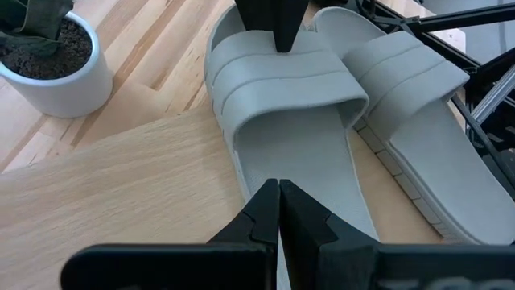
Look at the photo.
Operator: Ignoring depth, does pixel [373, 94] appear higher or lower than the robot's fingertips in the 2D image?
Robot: higher
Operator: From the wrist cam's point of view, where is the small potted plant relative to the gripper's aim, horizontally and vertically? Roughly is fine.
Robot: left by 214 mm, then up by 40 mm
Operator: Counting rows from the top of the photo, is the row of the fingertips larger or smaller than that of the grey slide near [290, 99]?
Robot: larger
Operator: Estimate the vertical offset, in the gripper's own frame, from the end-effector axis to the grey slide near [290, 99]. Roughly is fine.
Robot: up by 29 mm
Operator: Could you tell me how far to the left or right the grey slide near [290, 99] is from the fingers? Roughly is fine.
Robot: right by 8 mm
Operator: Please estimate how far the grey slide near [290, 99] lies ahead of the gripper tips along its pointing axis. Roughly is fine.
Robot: 58 mm
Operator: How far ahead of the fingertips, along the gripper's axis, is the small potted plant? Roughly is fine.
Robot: 169 mm
